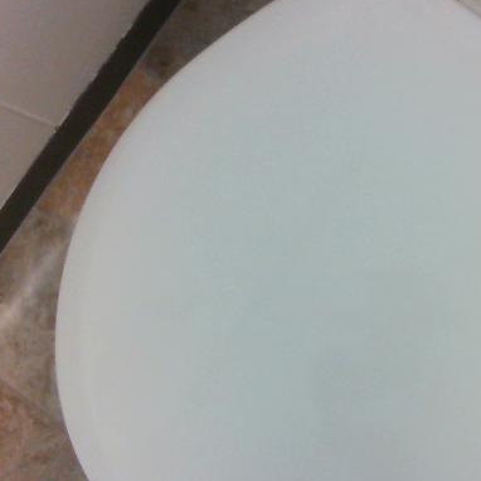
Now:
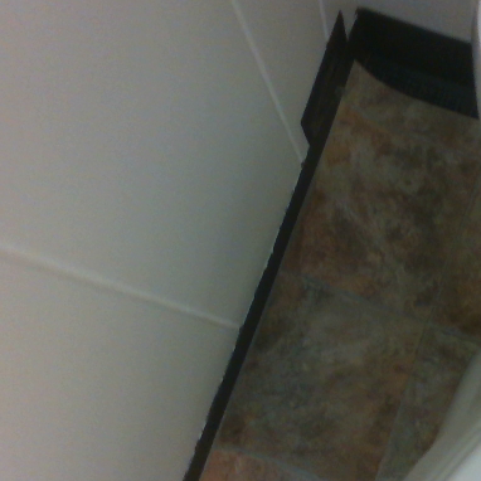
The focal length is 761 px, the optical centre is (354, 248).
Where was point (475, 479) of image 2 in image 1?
out of view
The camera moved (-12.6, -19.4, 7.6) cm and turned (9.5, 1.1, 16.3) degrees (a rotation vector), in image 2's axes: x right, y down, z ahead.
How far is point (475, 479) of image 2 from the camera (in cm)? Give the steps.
Same point in image 1: out of view, so can't triangulate
Estimated depth ≈ 41.8 cm
